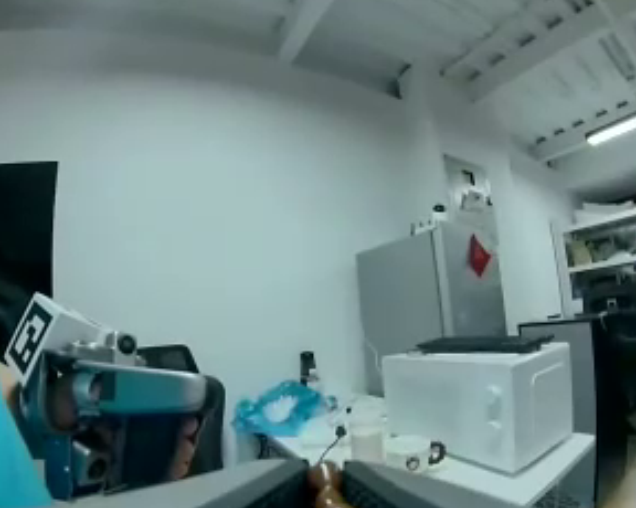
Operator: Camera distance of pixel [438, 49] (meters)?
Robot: 2.321
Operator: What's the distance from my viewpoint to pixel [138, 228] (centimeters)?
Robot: 153.2
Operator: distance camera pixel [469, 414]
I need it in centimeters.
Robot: 75.6
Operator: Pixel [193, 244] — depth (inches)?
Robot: 64.1
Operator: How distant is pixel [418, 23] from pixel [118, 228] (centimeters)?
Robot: 232.0
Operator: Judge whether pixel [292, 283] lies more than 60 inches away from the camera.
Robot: Yep.
